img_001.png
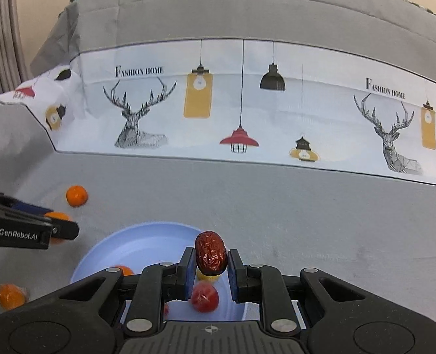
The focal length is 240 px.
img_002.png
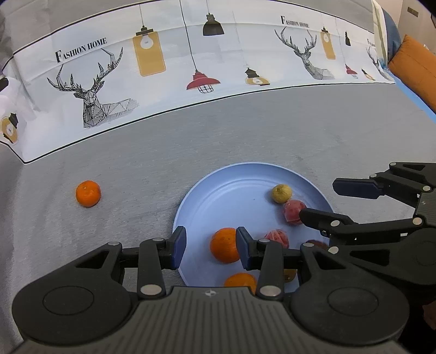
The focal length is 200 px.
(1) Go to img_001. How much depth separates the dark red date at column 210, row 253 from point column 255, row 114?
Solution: 0.389m
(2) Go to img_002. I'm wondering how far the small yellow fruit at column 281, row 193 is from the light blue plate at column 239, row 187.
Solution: 0.055m
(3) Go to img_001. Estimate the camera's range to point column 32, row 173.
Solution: 0.424m
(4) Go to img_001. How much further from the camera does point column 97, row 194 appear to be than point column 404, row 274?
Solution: 0.138m
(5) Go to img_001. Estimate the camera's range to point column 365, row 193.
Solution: 0.397m
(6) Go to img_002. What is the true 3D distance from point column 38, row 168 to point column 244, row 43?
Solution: 0.561m
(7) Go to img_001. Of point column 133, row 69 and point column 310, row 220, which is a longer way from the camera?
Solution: point column 133, row 69
